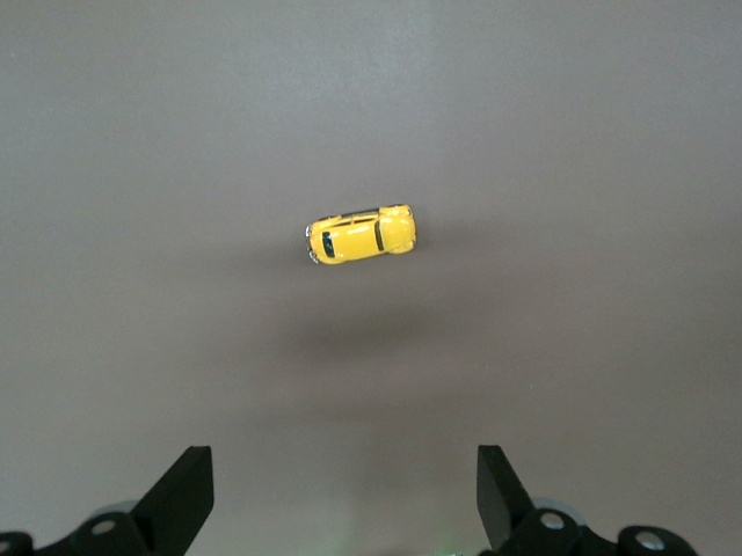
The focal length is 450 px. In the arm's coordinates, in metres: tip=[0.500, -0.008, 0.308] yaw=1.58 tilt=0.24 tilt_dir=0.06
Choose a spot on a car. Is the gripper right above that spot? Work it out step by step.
Car: at (361, 235)
Going straight down, the gripper lands at: (358, 251)
Offset right in the image ≈ 0.003 m
Offset up in the image ≈ 0.017 m
Image right, in the arm's axes = (cos(yaw), sin(yaw)) = (cos(1.58), sin(1.58)) = (-0.009, 1.000)
Image up, in the arm's axes = (-sin(yaw), cos(yaw)) = (-1.000, -0.009)
Move = offset right × image right + offset up × image up = 0.003 × (-0.009, 1.000) + 0.017 × (-1.000, -0.009) = (-0.017, 0.003) m
Goal = tip + move = (0.500, -0.008) + (-0.017, 0.003) = (0.483, -0.005) m
Distance to move = √((-0.017)² + 0.003²) = 0.017 m
Lined up (within 0.02 m)? 0.017 < 0.02, so yes
